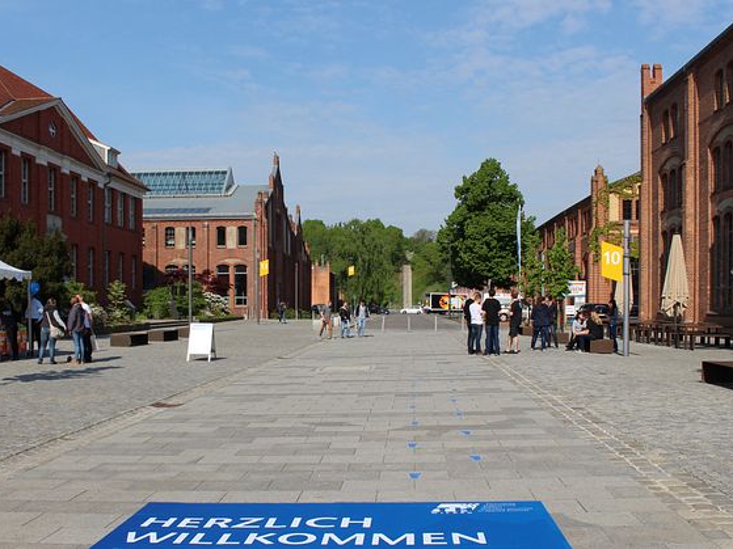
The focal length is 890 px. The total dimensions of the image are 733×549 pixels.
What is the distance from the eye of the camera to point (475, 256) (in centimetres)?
7081

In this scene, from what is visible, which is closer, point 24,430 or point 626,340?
point 24,430

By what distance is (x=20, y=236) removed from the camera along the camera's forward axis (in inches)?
1220

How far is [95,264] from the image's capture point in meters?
51.4

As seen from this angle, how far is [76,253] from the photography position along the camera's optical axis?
161ft

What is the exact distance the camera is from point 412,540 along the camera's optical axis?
18.5 ft

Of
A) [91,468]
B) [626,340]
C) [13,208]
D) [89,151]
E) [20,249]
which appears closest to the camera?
[91,468]

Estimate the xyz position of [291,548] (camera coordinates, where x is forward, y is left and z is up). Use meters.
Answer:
(5.48, 0.46, -1.69)

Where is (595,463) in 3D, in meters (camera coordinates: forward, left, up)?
(8.33, -2.14, -1.76)

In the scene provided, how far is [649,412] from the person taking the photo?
12181mm

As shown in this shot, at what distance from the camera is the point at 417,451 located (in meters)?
9.04

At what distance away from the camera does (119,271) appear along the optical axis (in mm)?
55700

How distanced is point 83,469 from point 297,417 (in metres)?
3.95

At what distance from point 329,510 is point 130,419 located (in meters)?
5.94

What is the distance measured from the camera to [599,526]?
5.99 m

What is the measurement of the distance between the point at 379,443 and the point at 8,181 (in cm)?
3542

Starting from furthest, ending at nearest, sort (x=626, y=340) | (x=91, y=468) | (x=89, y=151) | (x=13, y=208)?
(x=89, y=151) > (x=13, y=208) > (x=626, y=340) > (x=91, y=468)

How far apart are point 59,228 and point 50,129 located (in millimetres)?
5168

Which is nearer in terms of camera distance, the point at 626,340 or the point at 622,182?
the point at 626,340

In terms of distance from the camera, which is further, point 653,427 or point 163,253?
point 163,253

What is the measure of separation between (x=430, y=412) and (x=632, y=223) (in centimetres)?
5358

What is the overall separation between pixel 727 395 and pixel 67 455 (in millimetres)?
10421

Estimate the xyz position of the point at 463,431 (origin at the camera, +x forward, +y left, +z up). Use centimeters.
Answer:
(1034, -113, -183)
